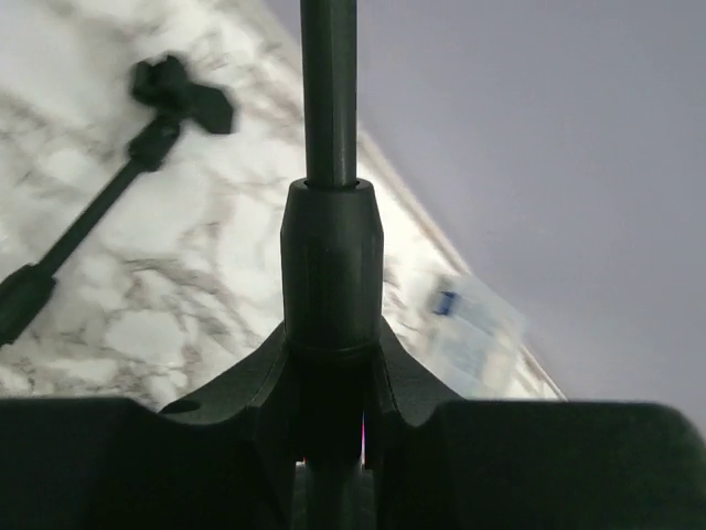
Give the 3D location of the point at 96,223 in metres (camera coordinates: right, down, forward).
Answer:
(-0.175, -0.031, 0.289)

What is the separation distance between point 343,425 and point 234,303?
0.908 feet

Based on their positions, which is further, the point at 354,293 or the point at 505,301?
the point at 505,301

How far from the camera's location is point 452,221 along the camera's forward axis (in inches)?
18.86

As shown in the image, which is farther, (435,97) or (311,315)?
(435,97)

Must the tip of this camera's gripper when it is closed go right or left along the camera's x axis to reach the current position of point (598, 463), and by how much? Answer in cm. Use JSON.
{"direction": "right", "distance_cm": 2.4}

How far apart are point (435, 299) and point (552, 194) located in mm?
182

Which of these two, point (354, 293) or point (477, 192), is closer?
point (354, 293)

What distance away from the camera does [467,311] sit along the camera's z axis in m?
0.51

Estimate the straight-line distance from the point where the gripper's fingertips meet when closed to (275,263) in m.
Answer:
0.25

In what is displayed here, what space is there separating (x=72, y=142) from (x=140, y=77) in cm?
6.5

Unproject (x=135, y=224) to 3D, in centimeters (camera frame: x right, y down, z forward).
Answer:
(-16.5, -3.4, 32.0)

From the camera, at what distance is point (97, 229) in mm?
305

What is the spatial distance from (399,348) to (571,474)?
7.8 centimetres

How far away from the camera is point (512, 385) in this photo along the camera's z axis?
614mm

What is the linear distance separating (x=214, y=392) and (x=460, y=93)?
1.072ft

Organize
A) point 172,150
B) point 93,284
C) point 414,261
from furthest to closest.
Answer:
point 414,261
point 172,150
point 93,284

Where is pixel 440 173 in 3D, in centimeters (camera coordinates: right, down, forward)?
(8.3, -9.6, 42.9)

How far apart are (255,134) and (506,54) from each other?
212 millimetres

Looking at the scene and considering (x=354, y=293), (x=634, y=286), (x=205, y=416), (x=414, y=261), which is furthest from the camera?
(x=414, y=261)

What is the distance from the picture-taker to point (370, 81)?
0.38 metres

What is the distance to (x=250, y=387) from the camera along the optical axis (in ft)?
0.27

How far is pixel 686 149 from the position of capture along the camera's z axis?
28.6cm

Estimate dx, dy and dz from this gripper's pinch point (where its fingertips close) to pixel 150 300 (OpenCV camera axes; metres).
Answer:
(-0.150, 0.004, 0.177)

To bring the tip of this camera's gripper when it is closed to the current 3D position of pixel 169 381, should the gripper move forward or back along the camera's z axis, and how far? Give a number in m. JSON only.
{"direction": "forward", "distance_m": 0.185}

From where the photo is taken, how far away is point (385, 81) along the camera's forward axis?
37.1cm

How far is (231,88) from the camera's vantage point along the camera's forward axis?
36.6 cm
